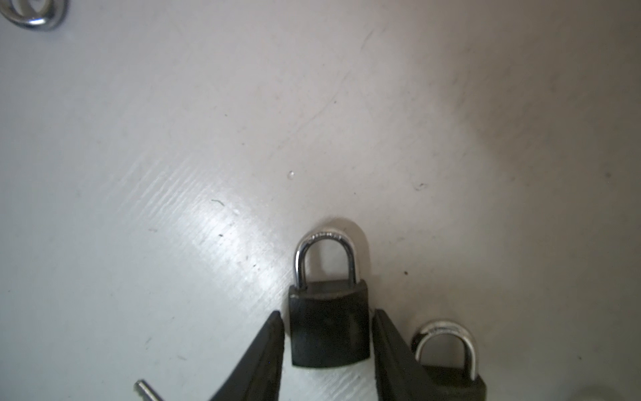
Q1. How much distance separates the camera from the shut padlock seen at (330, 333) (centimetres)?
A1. roughly 8.7 centimetres

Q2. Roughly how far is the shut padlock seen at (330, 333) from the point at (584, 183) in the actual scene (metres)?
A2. roughly 0.114 metres

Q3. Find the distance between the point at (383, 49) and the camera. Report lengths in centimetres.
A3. roughly 9.0 centimetres

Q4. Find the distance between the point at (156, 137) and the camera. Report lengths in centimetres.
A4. roughly 10.0 centimetres

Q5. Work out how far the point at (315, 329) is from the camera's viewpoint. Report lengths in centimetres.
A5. roughly 8.8 centimetres

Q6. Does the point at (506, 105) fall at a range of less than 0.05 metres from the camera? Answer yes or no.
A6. no

